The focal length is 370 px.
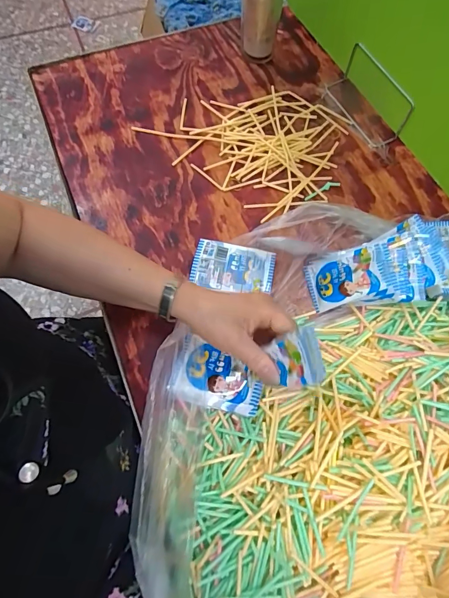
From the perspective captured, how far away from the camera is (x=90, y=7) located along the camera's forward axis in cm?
153.4

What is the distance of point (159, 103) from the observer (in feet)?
1.947

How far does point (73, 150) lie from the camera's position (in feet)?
1.893

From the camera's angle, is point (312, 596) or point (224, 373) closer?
point (312, 596)

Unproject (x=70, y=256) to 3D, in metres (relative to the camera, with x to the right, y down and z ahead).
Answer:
(-0.151, -0.044, 0.380)

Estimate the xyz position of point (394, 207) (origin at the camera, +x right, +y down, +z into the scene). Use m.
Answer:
(0.263, -0.142, 0.548)

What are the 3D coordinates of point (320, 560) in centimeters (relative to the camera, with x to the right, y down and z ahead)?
(9.1, 24.0, 37.5)

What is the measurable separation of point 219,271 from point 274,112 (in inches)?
11.72

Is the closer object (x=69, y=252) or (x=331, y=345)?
(x=69, y=252)

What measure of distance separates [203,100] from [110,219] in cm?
25.7

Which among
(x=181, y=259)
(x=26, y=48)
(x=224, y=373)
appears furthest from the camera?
(x=26, y=48)

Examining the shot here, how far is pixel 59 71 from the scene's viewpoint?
0.621 meters

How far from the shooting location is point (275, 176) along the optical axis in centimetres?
55.0

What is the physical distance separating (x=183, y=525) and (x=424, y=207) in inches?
20.31

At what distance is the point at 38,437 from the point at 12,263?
0.614ft

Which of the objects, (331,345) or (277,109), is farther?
(277,109)

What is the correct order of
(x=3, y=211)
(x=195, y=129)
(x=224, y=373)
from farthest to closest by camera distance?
(x=195, y=129) → (x=224, y=373) → (x=3, y=211)

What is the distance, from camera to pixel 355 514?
37.0 cm

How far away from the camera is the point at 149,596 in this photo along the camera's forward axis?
38.3 cm

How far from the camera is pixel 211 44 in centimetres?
63.5

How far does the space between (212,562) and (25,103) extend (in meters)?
1.572

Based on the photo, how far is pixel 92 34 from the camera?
1504 millimetres

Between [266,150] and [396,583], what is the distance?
1.729ft
